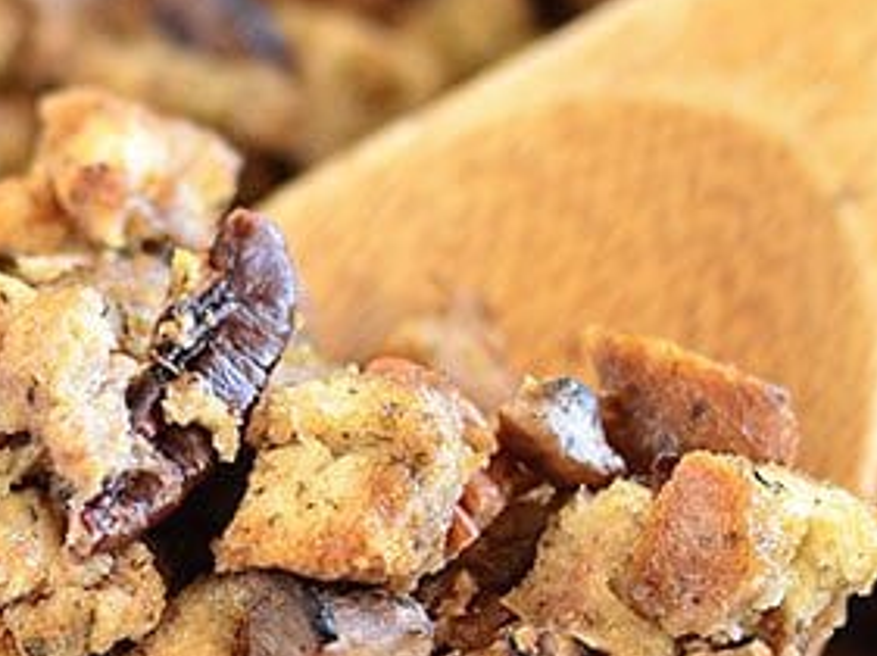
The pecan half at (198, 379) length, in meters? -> 0.027m.
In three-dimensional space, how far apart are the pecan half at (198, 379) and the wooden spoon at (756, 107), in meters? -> 0.081m.
